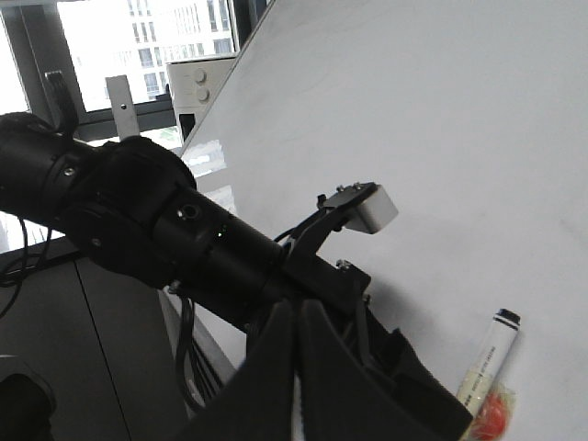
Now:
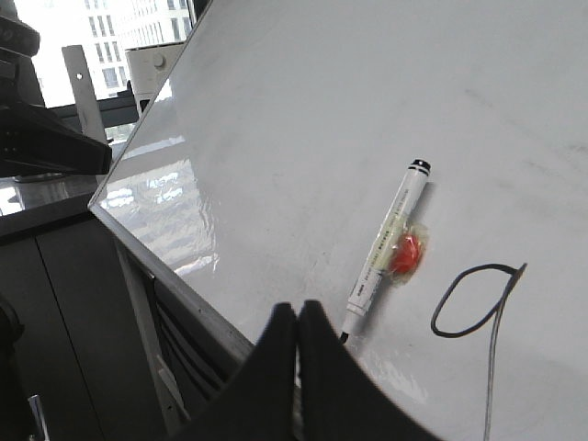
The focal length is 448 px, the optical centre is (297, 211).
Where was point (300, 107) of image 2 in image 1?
hidden
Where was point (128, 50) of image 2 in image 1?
[169, 63]
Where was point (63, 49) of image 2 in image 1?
[108, 79]
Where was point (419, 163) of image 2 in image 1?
[506, 315]
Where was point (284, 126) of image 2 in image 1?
hidden
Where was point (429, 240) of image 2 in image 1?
[516, 405]
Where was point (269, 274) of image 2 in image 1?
hidden
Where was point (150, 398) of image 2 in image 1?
[180, 418]
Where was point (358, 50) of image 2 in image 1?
[426, 132]
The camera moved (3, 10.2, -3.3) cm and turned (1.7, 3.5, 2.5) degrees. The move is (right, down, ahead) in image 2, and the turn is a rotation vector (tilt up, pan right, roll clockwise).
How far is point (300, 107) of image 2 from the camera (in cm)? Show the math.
In image 1: hidden, so can't triangulate
Estimated depth ≈ 51.0 cm
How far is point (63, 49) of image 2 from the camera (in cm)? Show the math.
In image 1: (108, 79)
Lens distortion: small
Without the rotation = (108, 79) rotated by (-1.7, -3.5, -2.5) degrees = (71, 99)
Disparity in y = 99 − 49 = 50 px
Pixels from centre = 99 − 211 = -112 px
Depth = (focal length × move down − pixels from centre × move ahead) / disparity = (448 × 10.2 − (-112) × (-3.3)) / 50 = (4569.6 − 369.6) / 50 = 4200 / 50 = 84.0 cm
